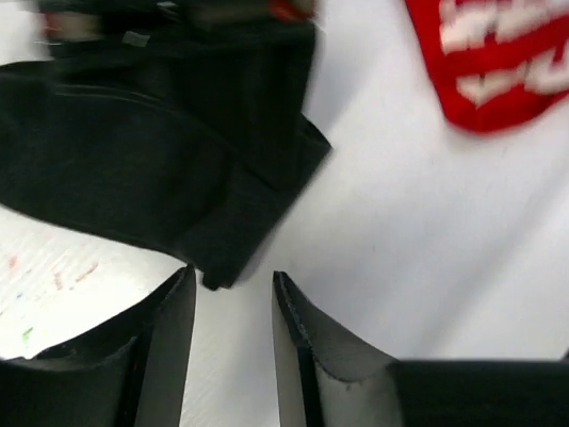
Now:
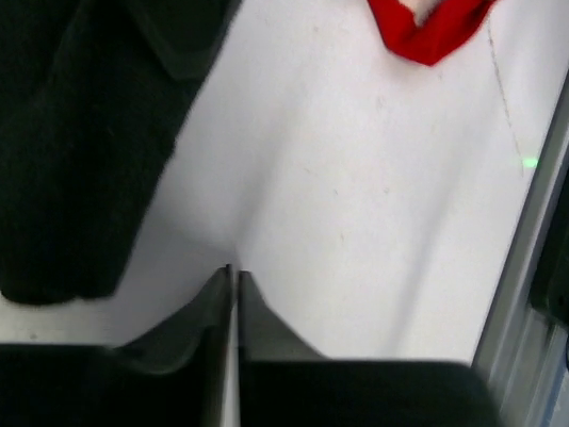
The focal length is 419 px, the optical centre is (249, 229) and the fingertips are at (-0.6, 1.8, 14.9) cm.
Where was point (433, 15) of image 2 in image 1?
[489, 102]
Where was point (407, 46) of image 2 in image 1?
[464, 119]
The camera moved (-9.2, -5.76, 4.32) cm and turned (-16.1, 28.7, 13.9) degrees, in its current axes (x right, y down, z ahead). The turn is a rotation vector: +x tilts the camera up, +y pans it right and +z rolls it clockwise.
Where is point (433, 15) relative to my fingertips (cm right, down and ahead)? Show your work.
In image 1: (489, 102)
Lens distortion: small
With the camera's turn undone = (489, 102) rotated by (16.1, -28.7, -13.9) degrees = (222, -48)
Disparity in x = 222 − 433 = -211 px
Pixels from centre = 222 − 249 = -27 px
Depth = (focal length × move right − pixels from centre × move ahead) ÷ disparity = (419 × (-9.2) − (-27) × 4.32) ÷ (-211) = (-3854.8 − (-116.64)) ÷ (-211) = -3738.16 ÷ (-211) = 17.7 cm
Right of the camera ≈ 7.9 cm
Down from the camera ≈ -9.2 cm
From the fingertips = (right, down, depth) − fingertips = (7.9, -9.2, 17.7) − (-0.6, 1.8, 14.9) = (8.5, -11.0, 2.8) cm
Would the fingertips close on that exact spot? no
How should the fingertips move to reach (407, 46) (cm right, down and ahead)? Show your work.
In image 1: (464, 119)
Lens distortion: small
With the camera's turn undone = (464, 119) rotated by (16.1, -28.7, -13.9) degrees = (203, -28)
Disparity in x = 203 − 407 = -204 px
Pixels from centre = 203 − 249 = -46 px
Depth = (focal length × move right − pixels from centre × move ahead) ÷ disparity = (419 × (-9.2) − (-46) × 4.32) ÷ (-204) = (-3854.8 − (-198.72)) ÷ (-204) = -3656.08 ÷ (-204) = 17.9 cm
Right of the camera = (x − centre x) × depth ÷ focal length = (407 − 249) × 17.9 ÷ 419 = 6.7 cm
Down from the camera = (y − centre y) × depth ÷ focal length = (46 − 229) × 17.9 ÷ 419 = -7.8 cm
From the fingertips = (right, down, depth) − fingertips = (6.7, -7.8, 17.9) − (-0.6, 1.8, 14.9) = (7.3, -9.6, 3.0) cm
Would the fingertips close on that exact spot? no
